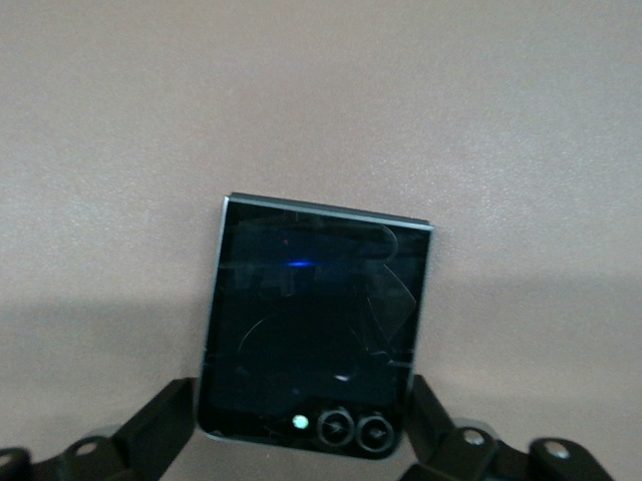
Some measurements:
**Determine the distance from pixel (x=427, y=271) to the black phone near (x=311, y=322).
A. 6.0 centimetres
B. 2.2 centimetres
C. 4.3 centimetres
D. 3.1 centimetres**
C. 4.3 centimetres

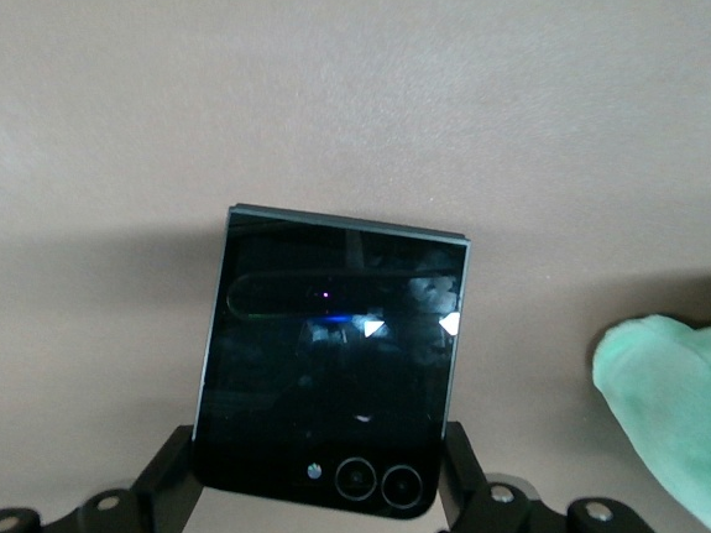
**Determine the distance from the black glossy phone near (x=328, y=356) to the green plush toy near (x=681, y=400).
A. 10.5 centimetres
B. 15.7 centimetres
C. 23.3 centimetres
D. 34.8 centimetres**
A. 10.5 centimetres

